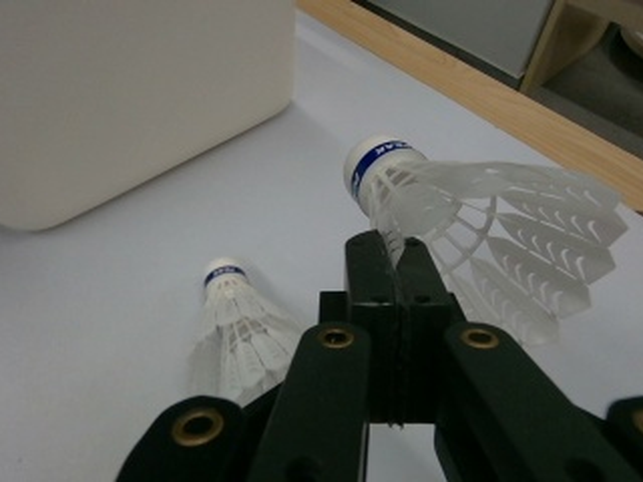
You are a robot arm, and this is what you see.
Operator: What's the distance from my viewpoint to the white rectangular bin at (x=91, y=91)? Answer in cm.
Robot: 24.9 cm
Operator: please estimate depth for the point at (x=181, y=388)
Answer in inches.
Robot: 9.3 in
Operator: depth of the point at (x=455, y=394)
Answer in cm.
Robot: 6.5 cm
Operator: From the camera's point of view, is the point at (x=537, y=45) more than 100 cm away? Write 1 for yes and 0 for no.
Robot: 1
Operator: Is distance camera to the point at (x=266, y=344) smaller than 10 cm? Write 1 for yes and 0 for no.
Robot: 0
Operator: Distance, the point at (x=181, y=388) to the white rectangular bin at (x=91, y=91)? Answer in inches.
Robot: 6.7 in
